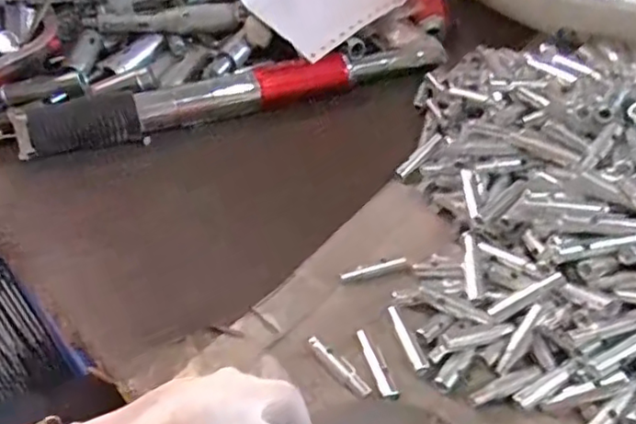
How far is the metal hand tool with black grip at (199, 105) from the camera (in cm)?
53.8
